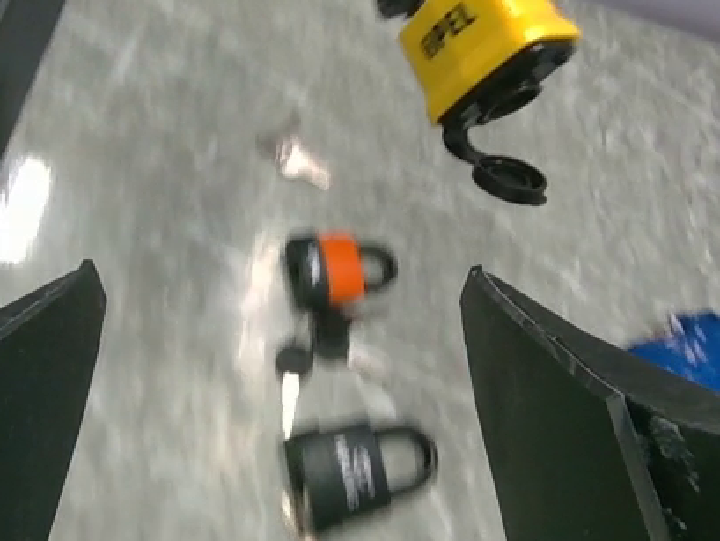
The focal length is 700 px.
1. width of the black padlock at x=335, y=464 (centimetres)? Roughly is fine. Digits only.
5
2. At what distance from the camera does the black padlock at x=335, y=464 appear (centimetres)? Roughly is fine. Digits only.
38
